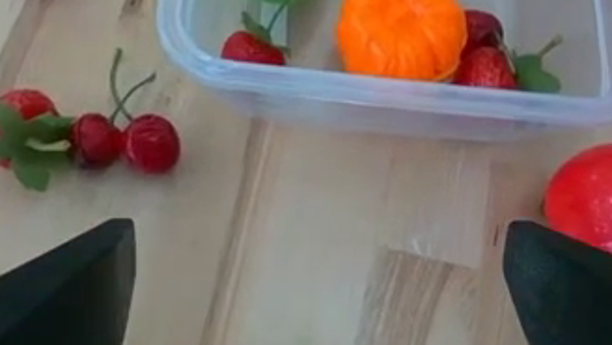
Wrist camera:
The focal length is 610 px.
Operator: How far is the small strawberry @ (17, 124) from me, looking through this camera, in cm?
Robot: I'd say 21.3 cm.
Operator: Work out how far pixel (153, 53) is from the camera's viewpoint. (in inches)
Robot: Maybe 10.4 in.
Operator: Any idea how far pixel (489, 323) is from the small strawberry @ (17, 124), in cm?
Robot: 19.3 cm or so.
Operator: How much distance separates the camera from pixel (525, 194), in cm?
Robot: I'd say 26.0 cm.
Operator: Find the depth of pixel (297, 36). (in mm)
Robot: Estimated at 272 mm.
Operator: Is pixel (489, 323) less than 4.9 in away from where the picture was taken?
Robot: No.
